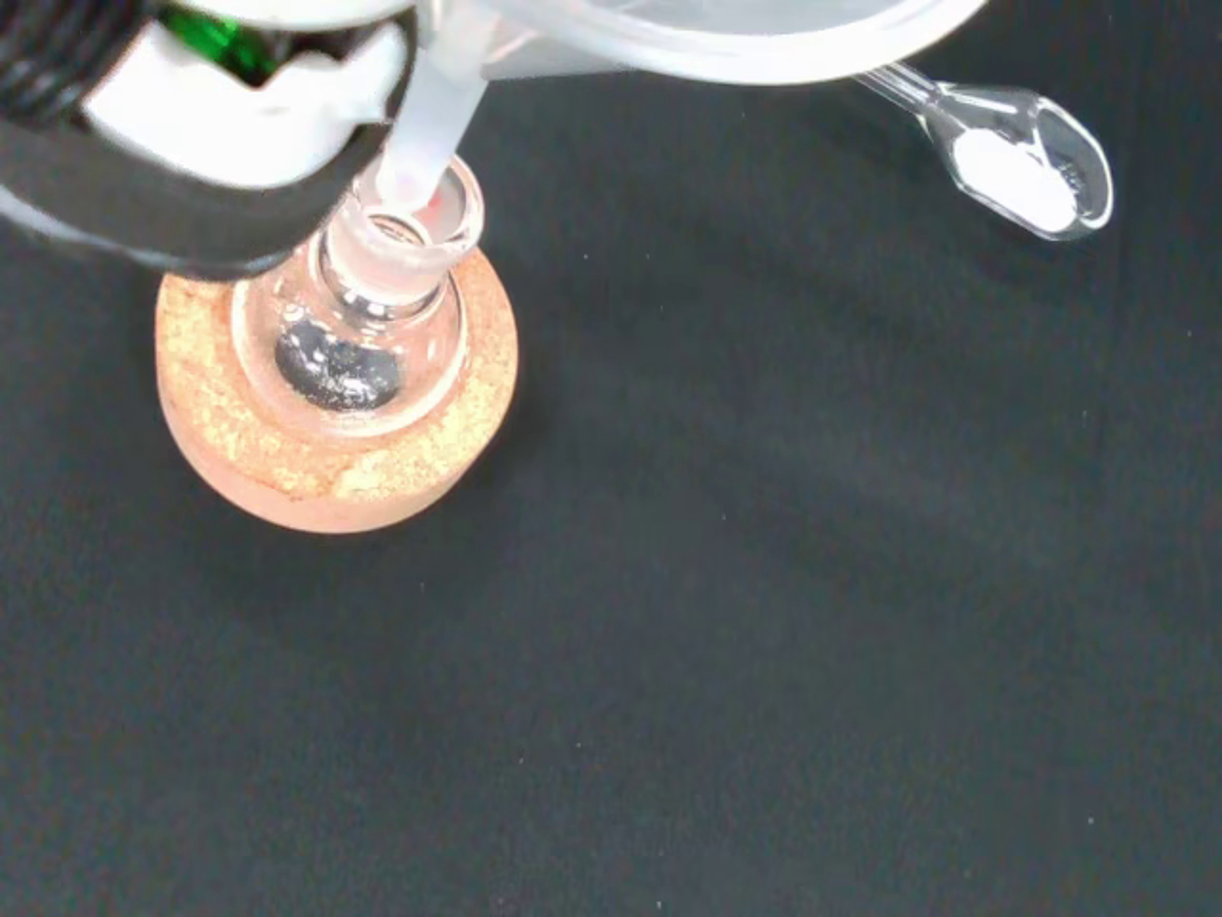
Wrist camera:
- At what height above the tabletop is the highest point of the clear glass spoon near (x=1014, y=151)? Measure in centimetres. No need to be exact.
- 2 centimeters.
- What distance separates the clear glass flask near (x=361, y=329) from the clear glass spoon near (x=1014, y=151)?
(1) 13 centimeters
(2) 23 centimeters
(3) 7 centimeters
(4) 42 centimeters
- 2
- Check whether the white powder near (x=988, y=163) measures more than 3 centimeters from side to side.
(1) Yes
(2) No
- 2
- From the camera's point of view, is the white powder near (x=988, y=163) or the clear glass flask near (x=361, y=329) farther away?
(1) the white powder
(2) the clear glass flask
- 1
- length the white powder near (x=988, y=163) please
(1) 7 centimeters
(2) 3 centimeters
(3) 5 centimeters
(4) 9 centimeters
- 3
